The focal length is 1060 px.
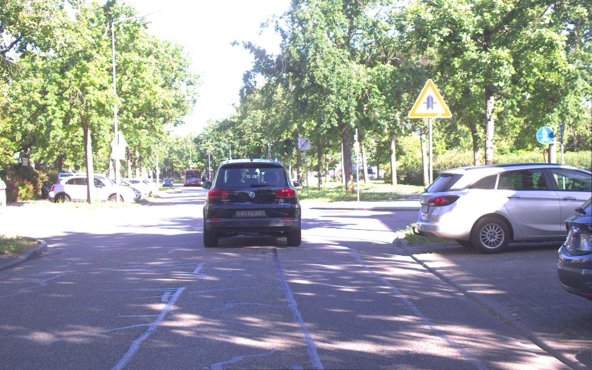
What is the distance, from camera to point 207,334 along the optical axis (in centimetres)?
970

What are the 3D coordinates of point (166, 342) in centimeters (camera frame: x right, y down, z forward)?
(-111, 139, 919)

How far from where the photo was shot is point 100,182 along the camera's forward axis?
49521 mm

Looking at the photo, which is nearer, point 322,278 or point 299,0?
point 322,278

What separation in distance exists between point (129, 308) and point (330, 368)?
3.99 metres

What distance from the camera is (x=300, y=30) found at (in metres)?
48.1

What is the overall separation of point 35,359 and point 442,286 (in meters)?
6.52

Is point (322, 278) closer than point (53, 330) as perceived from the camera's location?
No

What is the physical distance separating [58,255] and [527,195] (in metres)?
9.10

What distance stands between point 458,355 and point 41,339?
150 inches

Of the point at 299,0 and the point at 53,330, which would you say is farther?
the point at 299,0

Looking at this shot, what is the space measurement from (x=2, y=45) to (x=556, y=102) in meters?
24.8

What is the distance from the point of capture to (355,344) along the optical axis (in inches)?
362

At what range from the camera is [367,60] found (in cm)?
4872

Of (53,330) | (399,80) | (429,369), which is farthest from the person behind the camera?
(399,80)

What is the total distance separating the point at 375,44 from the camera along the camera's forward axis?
49.9 metres

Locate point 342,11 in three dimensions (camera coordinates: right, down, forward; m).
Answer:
(2.17, -7.55, 47.18)

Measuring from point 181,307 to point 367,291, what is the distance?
9.00 feet

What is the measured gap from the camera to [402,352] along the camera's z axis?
8828 millimetres

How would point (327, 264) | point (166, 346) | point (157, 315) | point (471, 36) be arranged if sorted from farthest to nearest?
point (471, 36), point (327, 264), point (157, 315), point (166, 346)

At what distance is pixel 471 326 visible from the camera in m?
10.2

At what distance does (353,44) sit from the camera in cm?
4848

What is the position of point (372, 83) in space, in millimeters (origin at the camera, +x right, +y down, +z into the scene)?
(3419, -4193, 45748)
